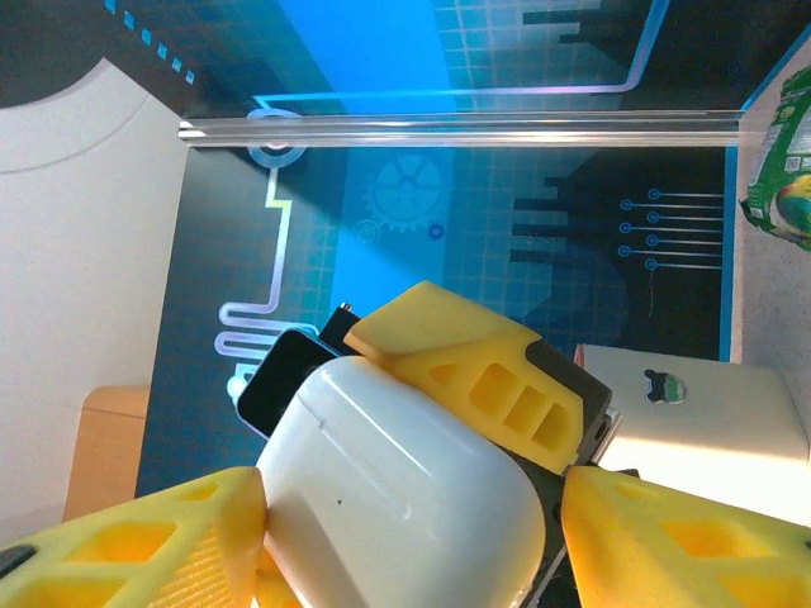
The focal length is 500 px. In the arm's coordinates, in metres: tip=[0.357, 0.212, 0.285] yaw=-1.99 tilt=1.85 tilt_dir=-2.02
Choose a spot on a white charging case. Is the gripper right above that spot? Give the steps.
White charging case: pixel (401, 512)
Spot straight below the gripper: (414, 493)
Error right in the picture ≈ -0.011 m
Error up in the picture ≈ -0.007 m
Picture right, in the arm's axes = (cos(yaw), sin(yaw)) = (cos(-1.99), sin(-1.99)) = (-0.407, -0.913)
Picture up, in the arm's axes = (-sin(yaw), cos(yaw)) = (0.913, -0.407)
Move = error right × picture right + error up × picture up = -0.011 × (-0.407, -0.913) + (-0.007) × (0.913, -0.407) = (-0.002, 0.013) m
Goal = tip + move = (0.357, 0.212) + (-0.002, 0.013) = (0.355, 0.225) m
Distance to move = √((-0.002)² + 0.013²) = 0.013 m
Lined up (within 0.02 m)? 0.013 < 0.02, so yes
